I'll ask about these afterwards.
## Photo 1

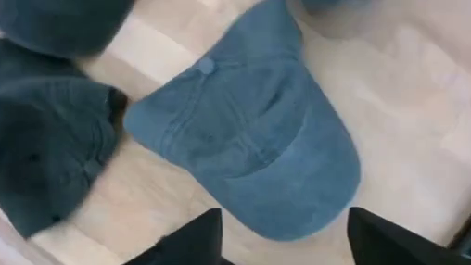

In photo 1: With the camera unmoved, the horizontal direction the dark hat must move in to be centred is right.
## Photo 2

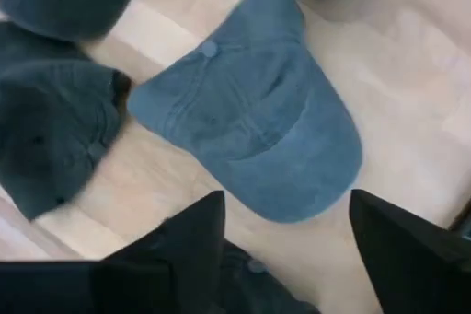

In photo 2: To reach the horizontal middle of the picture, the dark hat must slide right.
